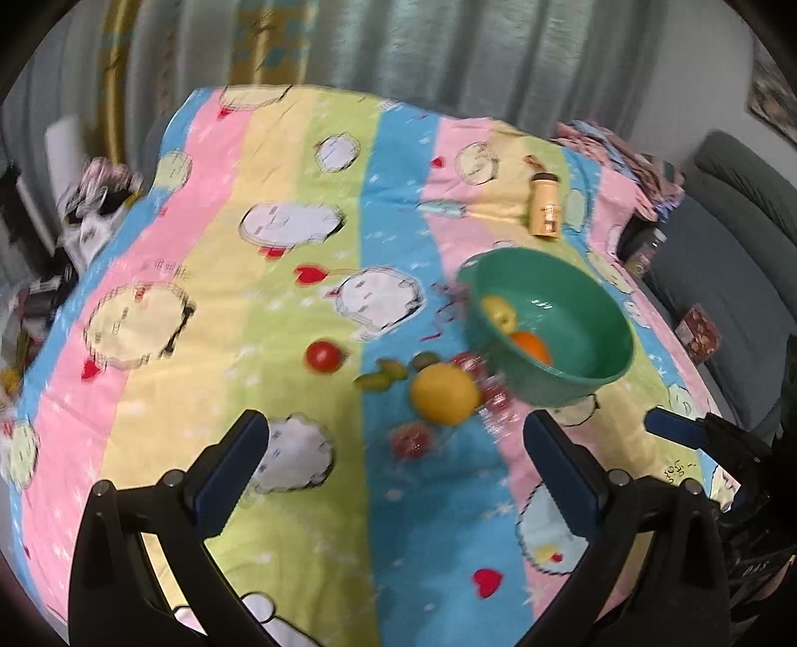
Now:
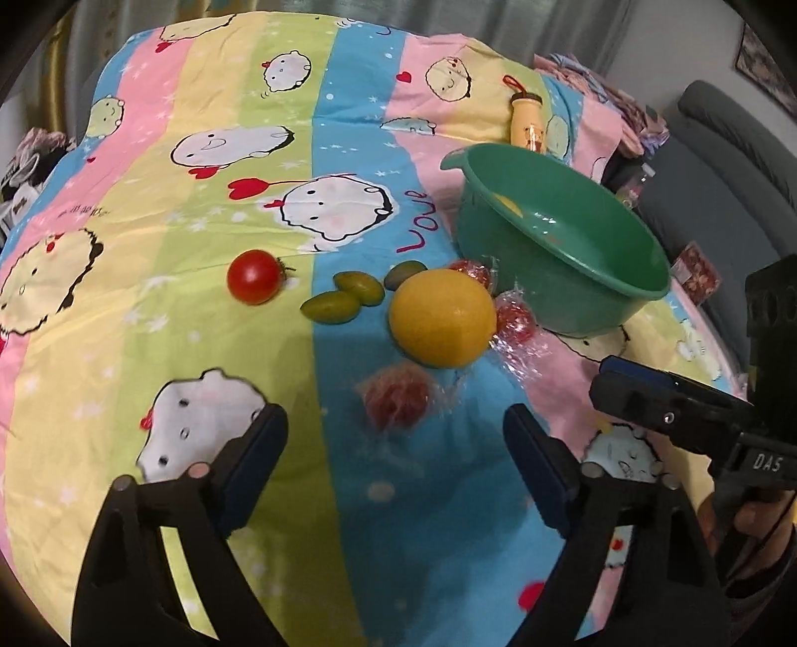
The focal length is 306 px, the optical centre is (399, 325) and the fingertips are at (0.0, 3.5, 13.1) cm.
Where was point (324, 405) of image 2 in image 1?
[366, 442]
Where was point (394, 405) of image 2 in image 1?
[408, 446]
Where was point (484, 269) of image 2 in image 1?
[479, 360]
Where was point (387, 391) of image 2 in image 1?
[405, 437]
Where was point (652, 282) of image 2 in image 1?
[615, 367]
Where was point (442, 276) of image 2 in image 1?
[445, 371]
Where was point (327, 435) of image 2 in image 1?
[366, 460]
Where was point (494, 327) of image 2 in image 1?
[479, 402]
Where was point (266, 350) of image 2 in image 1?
[330, 405]
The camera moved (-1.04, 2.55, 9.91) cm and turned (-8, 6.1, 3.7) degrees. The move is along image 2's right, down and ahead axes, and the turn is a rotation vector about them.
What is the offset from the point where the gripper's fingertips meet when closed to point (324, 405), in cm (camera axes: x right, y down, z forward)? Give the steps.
Match in image 1: (366, 442)
Lens distortion: small
Corrected for the turn = (366, 442) rotated by (8, -6.1, -3.7) degrees = (341, 399)
Parallax in x = 341 − 324 = 17 px
Pixels from centre = 341 − 399 = -58 px
Depth = (focal length × move right − pixels from centre × move ahead) / parallax = (306 × (-1.04) − (-58) × 9.91) / 17 = (-318.24 − (-574.78)) / 17 = 256.54 / 17 = 15.1 cm
Right of the camera ≈ -3.9 cm
Down from the camera ≈ 4.1 cm
From the fingertips = (right, down, depth) − fingertips = (-3.9, 4.1, 15.1) − (0.0, 3.5, 13.1) = (-3.9, 0.6, 2.0) cm
Between the fingers? no
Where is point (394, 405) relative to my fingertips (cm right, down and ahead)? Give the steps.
Match in image 1: (408, 446)
Lens distortion: too large to triangulate
Depth by eye ≈ 12.7 cm
Right of the camera = (x − centre x) × depth / focal length = (394 − 399) × 12.7 / 306 = -0.2 cm
Down from the camera = (y − centre y) × depth / focal length = (405 − 325) × 12.7 / 306 = 3.3 cm
From the fingertips = (right, down, depth) − fingertips = (-0.2, 3.3, 12.7) − (0.0, 3.5, 13.1) = (-0.2, -0.2, -0.4) cm
Between the fingers? yes
